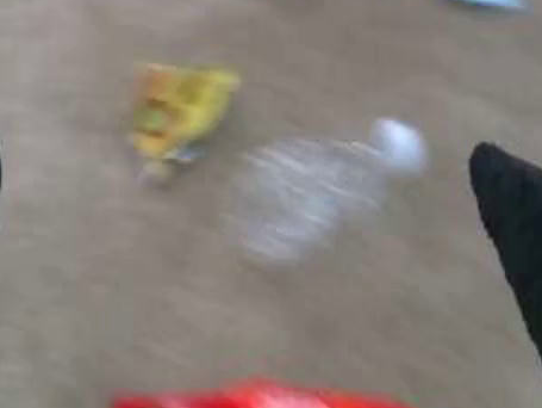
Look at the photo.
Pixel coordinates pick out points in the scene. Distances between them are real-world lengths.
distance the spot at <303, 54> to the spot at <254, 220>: 6.4 inches.
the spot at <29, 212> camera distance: 16.3 inches.
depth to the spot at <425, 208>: 19.2 inches.
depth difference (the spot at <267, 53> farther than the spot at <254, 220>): 3.8 inches.
